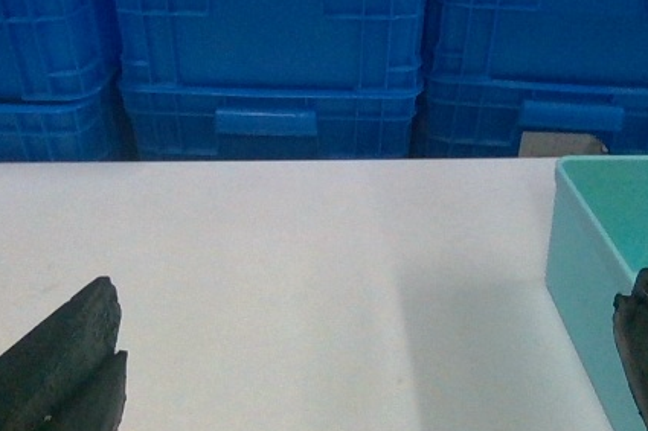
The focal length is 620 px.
the blue box located at column 583, row 252 distance from fingertips: 32.3cm
